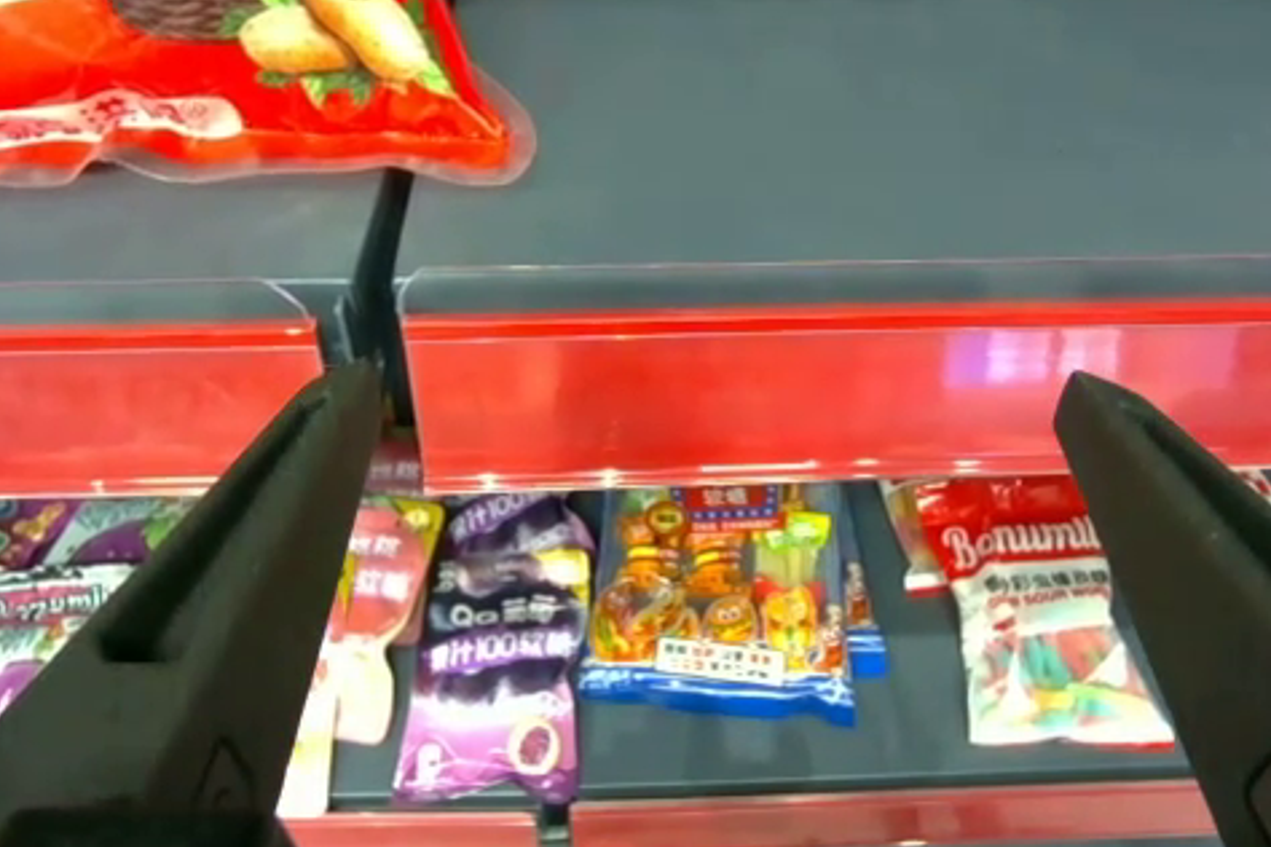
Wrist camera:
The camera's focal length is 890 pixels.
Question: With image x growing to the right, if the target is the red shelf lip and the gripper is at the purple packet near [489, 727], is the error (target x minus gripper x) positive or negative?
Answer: positive

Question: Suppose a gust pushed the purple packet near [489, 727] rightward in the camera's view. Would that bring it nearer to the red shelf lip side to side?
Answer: yes

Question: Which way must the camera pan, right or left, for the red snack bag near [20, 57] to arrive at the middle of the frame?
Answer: left

